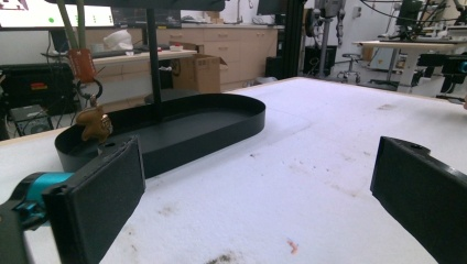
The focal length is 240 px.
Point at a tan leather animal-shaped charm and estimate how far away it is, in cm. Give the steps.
Location: (91, 118)
Edges: (81, 112), (107, 135)
Apparent size = √((107 − 81)² + (135 − 112)²) = 35 px
Physical size ≈ 4.2 cm
Depth = focal length × physical size / apparent size = 240 × 4.2 / 35 = 28.8 cm
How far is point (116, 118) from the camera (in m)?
0.35
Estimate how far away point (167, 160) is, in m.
0.26
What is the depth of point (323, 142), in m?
0.33
